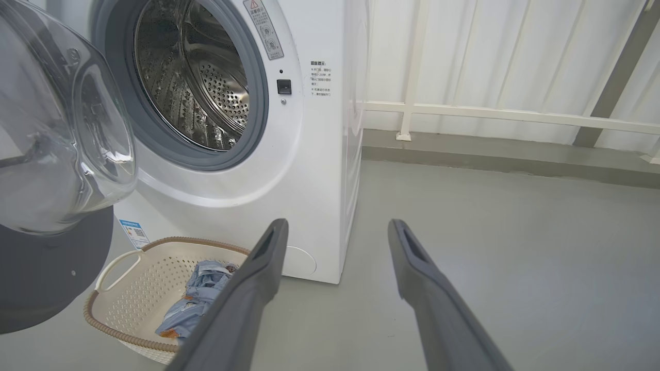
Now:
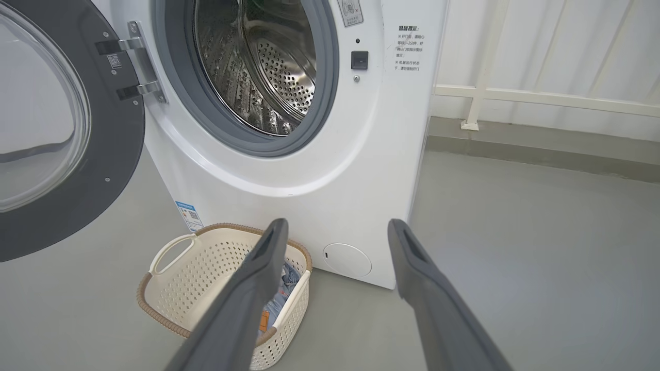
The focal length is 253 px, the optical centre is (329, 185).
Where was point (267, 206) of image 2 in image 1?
[214, 217]
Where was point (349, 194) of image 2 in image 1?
[287, 200]
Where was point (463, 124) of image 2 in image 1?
[397, 136]
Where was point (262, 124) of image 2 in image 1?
[207, 140]
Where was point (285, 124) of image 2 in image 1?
[231, 140]
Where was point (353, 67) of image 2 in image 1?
[280, 92]
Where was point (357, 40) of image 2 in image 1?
[280, 70]
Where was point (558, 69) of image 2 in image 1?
[471, 86]
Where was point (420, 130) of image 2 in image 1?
[337, 143]
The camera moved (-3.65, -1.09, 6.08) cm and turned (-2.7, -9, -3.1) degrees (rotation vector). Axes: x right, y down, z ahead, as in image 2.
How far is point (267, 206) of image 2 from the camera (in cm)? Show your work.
Match in image 1: (214, 217)
Lens distortion: small
Corrected for the turn = (214, 217) rotated by (2.7, 9, 3.1) degrees = (258, 199)
Disparity in x = 258 - 267 = -9 px, too small to triangulate
Depth ~ 50.0 cm
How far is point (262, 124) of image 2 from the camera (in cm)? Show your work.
Match in image 1: (207, 140)
Lens distortion: small
Corrected for the turn = (207, 140) rotated by (2.7, 9, 3.1) degrees = (255, 125)
Disparity in x = 255 - 262 = -7 px, too small to triangulate
Depth ~ 44.4 cm
